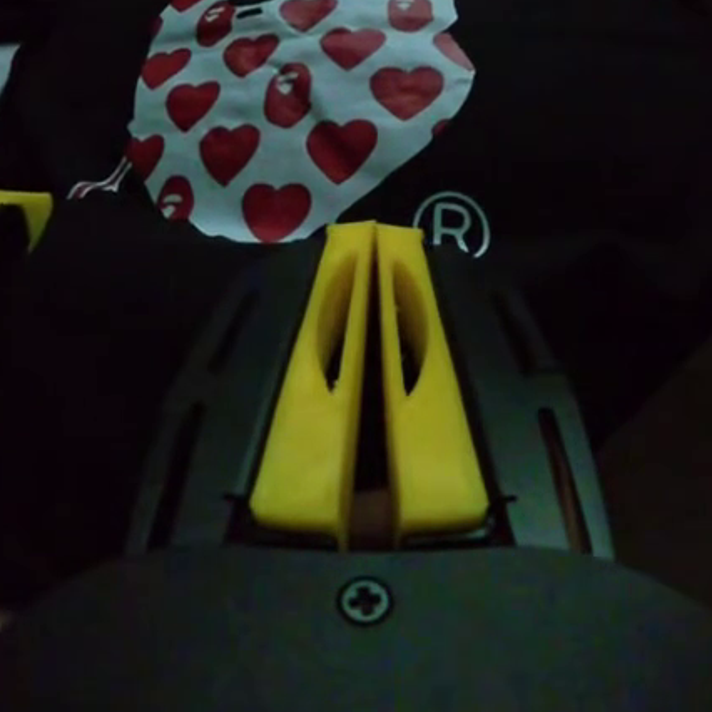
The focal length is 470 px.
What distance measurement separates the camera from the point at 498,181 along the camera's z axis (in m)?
0.234

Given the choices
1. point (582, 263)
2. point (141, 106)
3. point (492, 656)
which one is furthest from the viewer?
point (141, 106)

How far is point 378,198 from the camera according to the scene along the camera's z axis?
0.246 metres

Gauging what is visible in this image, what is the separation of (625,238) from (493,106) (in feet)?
0.350

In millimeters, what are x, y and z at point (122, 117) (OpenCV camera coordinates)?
(-178, -168, 294)

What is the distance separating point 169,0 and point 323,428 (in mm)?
405

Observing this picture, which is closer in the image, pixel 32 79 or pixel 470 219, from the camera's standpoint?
pixel 470 219

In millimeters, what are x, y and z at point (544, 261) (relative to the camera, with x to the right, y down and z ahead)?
(97, -46, 226)

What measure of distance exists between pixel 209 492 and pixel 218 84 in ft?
0.980

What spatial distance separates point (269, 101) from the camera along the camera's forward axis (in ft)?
0.868

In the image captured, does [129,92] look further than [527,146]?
Yes

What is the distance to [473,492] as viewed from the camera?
6.9 centimetres

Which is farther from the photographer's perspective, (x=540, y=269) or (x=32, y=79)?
(x=32, y=79)

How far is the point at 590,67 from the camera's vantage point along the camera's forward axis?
0.228 meters

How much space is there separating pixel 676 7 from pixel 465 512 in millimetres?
371

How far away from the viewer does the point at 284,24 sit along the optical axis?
0.271 meters

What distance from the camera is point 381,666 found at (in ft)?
0.158

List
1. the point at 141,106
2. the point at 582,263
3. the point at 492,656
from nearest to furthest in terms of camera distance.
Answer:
the point at 492,656 < the point at 582,263 < the point at 141,106

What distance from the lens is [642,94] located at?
22.0 cm

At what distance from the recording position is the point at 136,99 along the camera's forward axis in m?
0.293

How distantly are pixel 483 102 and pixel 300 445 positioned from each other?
0.241 metres

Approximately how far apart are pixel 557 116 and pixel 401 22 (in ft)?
0.408

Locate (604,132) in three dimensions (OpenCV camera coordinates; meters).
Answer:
(0.143, -0.122, 0.223)
